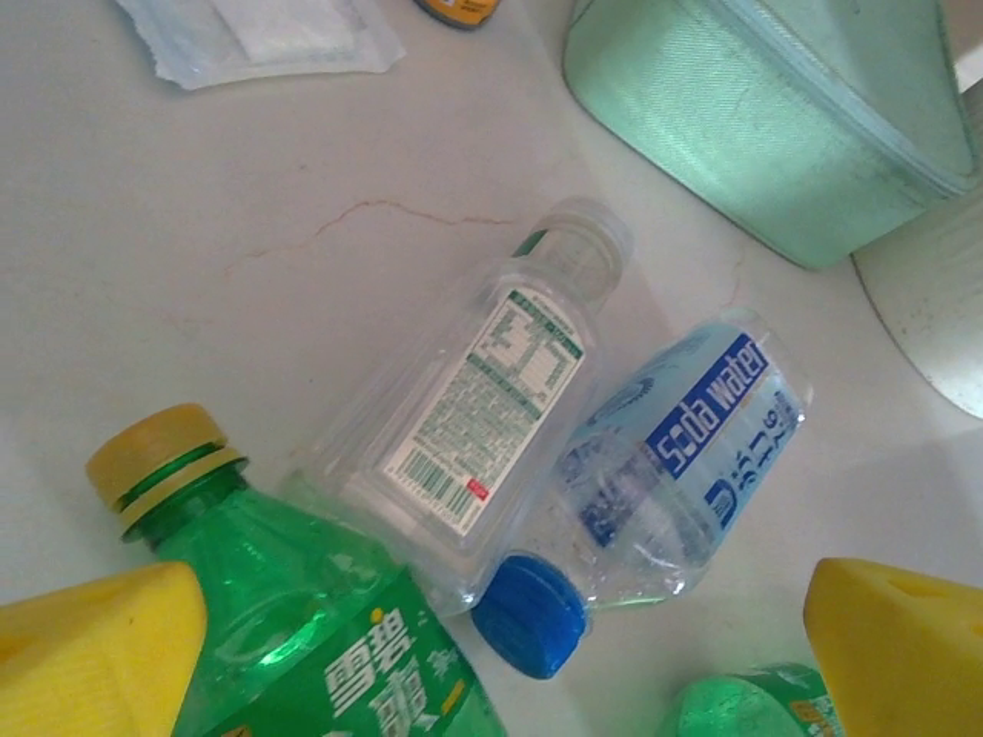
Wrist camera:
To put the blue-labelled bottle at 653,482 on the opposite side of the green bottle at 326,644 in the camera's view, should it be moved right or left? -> Left
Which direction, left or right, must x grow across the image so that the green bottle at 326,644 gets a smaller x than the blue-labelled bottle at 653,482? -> Right
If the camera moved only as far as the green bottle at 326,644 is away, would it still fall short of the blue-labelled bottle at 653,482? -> Yes
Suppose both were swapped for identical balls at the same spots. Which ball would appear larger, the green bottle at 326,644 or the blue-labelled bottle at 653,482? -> The green bottle
